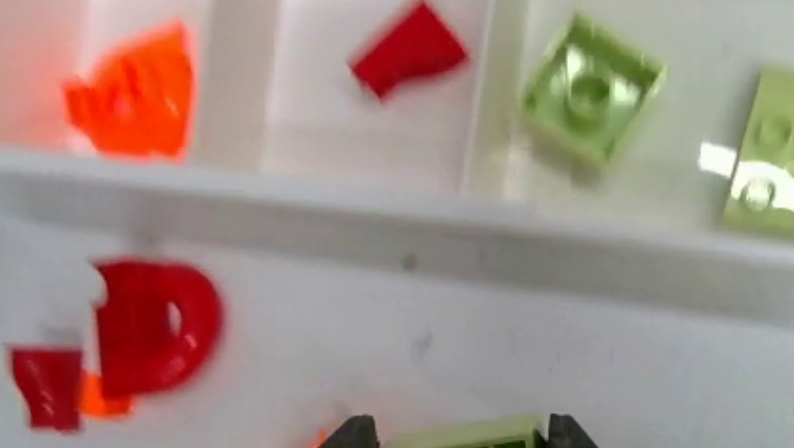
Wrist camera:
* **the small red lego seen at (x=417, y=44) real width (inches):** 0.7
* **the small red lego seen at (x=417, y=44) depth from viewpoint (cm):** 22.7
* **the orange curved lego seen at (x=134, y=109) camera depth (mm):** 252
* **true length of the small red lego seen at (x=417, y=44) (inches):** 1.2
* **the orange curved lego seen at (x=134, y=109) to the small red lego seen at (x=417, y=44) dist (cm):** 10.2
